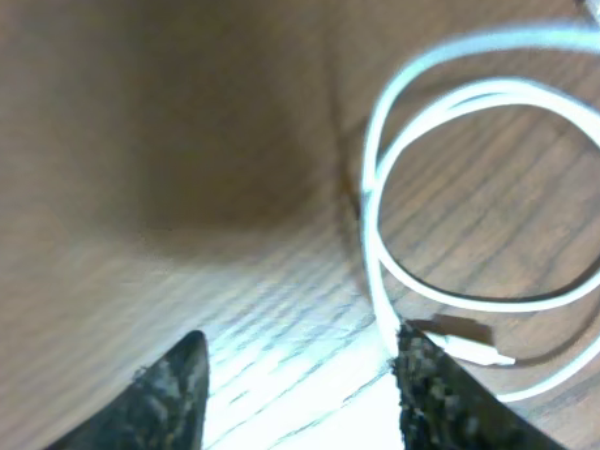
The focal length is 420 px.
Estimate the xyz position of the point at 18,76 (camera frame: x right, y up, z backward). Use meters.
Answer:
(-0.089, 0.047, -0.131)

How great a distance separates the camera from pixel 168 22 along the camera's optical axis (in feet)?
0.438

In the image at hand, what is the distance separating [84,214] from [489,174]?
0.138 meters

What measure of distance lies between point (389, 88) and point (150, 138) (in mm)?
81

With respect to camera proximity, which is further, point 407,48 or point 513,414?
point 407,48

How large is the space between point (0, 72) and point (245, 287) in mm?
104

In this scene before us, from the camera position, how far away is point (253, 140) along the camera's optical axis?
140mm

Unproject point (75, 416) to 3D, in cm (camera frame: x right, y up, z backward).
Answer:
(-7.8, -6.6, -14.4)

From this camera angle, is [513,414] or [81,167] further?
[81,167]

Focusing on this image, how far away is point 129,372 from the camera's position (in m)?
0.145

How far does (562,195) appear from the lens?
151 mm

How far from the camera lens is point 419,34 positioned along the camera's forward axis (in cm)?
14.1

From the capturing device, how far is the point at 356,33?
0.139 m

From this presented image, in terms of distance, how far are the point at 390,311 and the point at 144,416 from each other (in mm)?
103

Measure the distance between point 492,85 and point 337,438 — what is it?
13.6cm

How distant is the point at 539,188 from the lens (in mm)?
150

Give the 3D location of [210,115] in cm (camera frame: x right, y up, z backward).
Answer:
(-2.9, 3.6, -13.8)

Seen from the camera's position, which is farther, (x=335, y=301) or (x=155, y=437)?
(x=335, y=301)

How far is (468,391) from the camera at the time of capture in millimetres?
66

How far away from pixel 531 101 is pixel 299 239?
9.3cm

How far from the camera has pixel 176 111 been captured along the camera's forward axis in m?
0.137
